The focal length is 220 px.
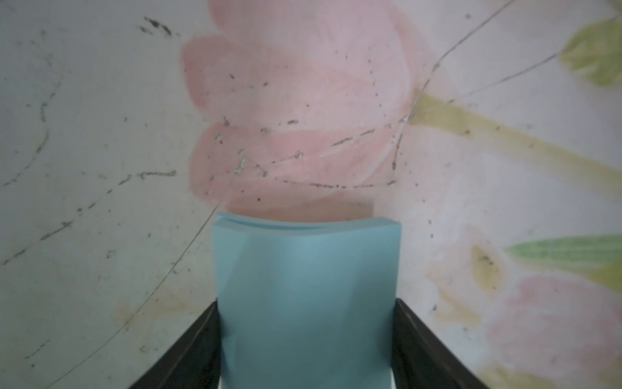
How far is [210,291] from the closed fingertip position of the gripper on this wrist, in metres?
0.050

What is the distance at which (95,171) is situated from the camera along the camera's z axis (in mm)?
103

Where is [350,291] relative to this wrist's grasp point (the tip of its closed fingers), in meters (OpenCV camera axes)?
(0.016, -0.015, -0.016)

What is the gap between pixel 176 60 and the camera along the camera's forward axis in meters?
0.093

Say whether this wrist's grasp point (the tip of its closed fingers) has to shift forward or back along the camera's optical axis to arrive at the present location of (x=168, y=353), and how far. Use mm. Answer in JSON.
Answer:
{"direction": "back", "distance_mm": 27}

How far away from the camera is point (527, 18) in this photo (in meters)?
0.082

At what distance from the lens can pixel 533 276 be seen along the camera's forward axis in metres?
0.096

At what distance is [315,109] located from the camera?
0.303 ft

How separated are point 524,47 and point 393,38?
1.96 inches

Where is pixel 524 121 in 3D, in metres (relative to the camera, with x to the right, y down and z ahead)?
(0.087, -0.026, 0.087)

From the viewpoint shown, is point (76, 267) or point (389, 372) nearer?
point (389, 372)

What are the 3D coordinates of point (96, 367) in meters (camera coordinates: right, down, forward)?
(-0.116, 0.092, 0.120)

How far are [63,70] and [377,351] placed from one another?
17.5cm

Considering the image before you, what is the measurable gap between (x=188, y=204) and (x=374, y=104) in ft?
0.305

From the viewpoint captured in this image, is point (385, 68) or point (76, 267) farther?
point (76, 267)

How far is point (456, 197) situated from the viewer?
9.3cm

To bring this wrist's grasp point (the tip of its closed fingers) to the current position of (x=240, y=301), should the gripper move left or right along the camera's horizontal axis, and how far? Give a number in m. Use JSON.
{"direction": "left", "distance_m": 0.024}

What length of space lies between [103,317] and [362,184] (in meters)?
0.148

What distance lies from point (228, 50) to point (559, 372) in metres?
0.202

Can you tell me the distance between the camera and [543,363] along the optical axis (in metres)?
0.102

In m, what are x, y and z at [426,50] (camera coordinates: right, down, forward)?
(0.047, -0.051, 0.086)

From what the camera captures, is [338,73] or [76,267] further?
[76,267]

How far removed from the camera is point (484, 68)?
86 mm

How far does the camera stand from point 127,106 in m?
0.098

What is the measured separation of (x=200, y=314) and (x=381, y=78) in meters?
0.133
